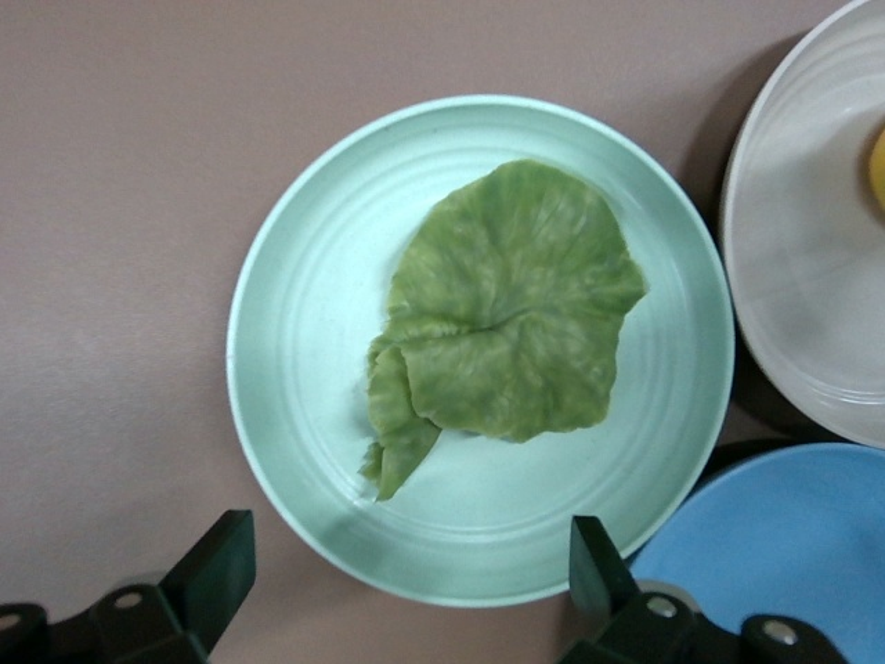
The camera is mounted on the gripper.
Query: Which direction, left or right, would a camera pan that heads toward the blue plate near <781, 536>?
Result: right
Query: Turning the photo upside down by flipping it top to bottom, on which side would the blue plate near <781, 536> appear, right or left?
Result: right
